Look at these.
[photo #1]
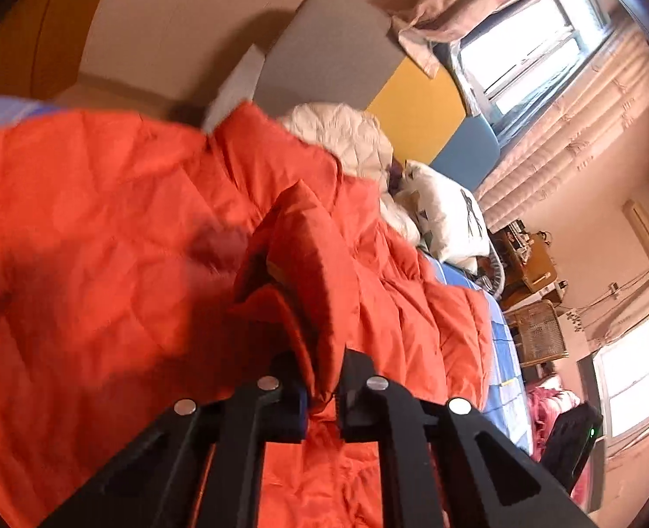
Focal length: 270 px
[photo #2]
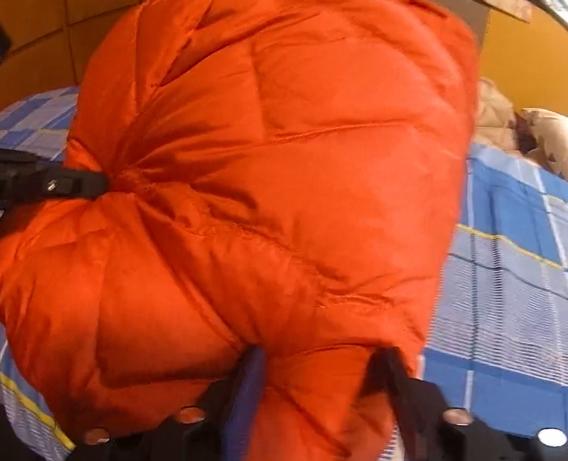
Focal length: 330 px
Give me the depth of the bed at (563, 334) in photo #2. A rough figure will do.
Approximately 20 centimetres.
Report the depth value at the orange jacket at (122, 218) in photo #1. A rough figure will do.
It's about 14 centimetres away.
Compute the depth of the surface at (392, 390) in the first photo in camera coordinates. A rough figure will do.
Somewhere near 8 centimetres.
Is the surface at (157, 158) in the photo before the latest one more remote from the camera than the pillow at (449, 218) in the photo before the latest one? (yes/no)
No
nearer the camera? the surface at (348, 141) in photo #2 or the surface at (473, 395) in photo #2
The surface at (348, 141) in photo #2, I think.
